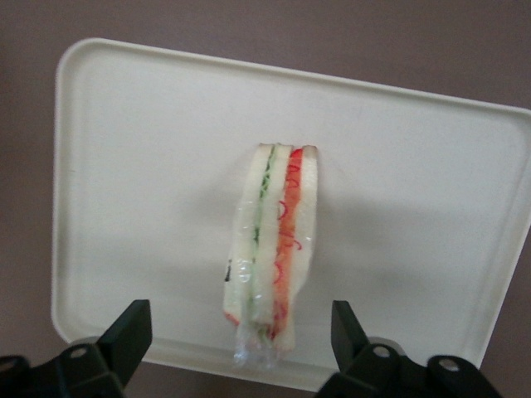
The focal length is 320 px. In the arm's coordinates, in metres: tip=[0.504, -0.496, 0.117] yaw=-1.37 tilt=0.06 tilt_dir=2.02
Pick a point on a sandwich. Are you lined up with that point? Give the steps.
Sandwich: at (274, 249)
Spot straight below the gripper: (251, 274)
Gap right in the image ≈ 0.014 m
Gap up in the image ≈ 0.015 m
Image right, in the arm's axes = (cos(yaw), sin(yaw)) = (cos(-1.37), sin(-1.37)) = (0.199, -0.980)
Image up, in the arm's axes = (-sin(yaw), cos(yaw)) = (0.980, 0.199)
Move = gap right · image right + gap up · image up = 0.014 · (0.199, -0.980) + 0.015 · (0.980, 0.199) = (0.017, -0.011) m
Target = tip + move = (0.504, -0.496) + (0.017, -0.011) = (0.521, -0.507) m
Distance to move = √(0.017² + (-0.011)²) = 0.02025 m
Lined up (within 0.02 m)? 0.02025 ≥ 0.02, so no
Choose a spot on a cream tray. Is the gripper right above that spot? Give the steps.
Cream tray: at (150, 166)
Spot straight below the gripper: (251, 274)
Gap right in the image ≈ -0.089 m
Gap up in the image ≈ 0.064 m
Image right, in the arm's axes = (cos(yaw), sin(yaw)) = (cos(-1.37), sin(-1.37)) = (0.199, -0.980)
Image up, in the arm's axes = (-sin(yaw), cos(yaw)) = (0.980, 0.199)
Move = gap right · image right + gap up · image up = -0.089 · (0.199, -0.980) + 0.064 · (0.980, 0.199) = (0.045, 0.100) m
Target = tip + move = (0.504, -0.496) + (0.045, 0.100) = (0.549, -0.396) m
Distance to move = √(0.045² + 0.100²) = 0.110 m
Lined up (within 0.02 m)? 0.110 ≥ 0.02, so no
